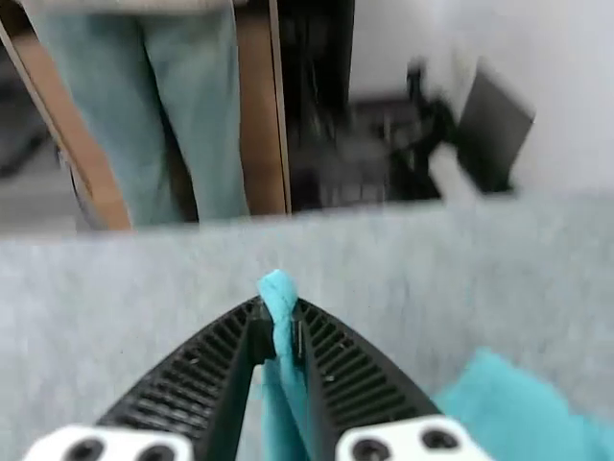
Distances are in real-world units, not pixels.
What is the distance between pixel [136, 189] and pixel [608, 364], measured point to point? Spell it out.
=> ninety centimetres
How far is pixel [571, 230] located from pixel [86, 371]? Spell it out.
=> thirty-three centimetres
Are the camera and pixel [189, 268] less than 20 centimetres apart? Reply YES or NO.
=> NO
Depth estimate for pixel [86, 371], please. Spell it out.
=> twenty-five centimetres
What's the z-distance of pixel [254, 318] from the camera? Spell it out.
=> eleven centimetres
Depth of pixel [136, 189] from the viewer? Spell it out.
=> ninety-six centimetres
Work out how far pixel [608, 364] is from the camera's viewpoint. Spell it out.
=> twenty-five centimetres
